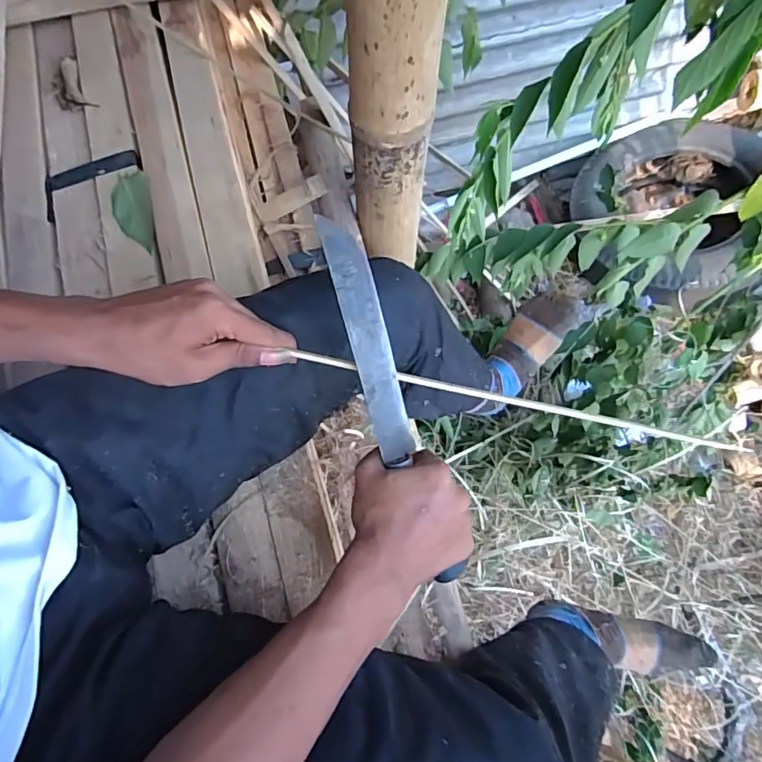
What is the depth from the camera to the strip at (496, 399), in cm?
39.6
